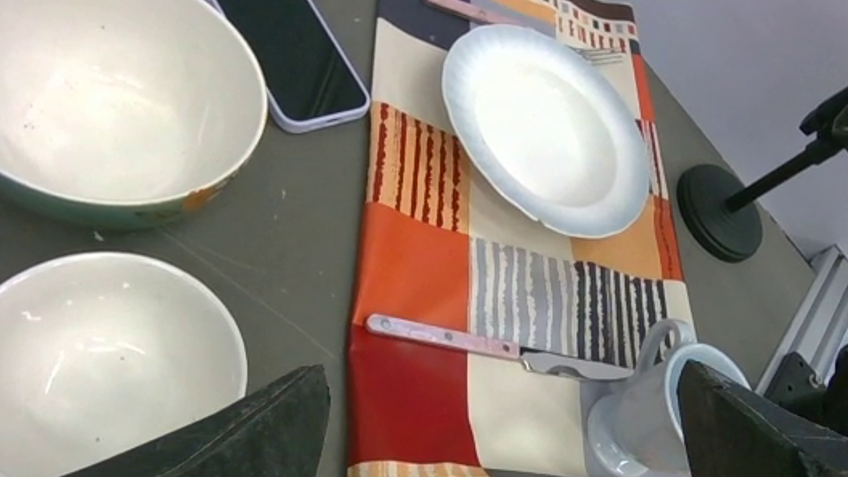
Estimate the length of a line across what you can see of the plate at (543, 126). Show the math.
Real size ≈ 20.6 cm
Edges: (464, 37), (630, 222)
Size in the image = √((630 - 464)² + (222 - 37)²) = 249 px
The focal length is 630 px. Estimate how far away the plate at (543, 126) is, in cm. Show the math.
Depth = focal length · real size / size in the image = 630 · 20.6 / 249 = 52.1 cm
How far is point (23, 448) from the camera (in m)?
0.263
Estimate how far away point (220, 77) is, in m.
0.371
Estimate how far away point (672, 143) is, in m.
0.678
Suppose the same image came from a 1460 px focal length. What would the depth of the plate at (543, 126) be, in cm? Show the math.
Depth = focal length · real size / size in the image = 1460 · 20.6 / 249 = 120.8 cm
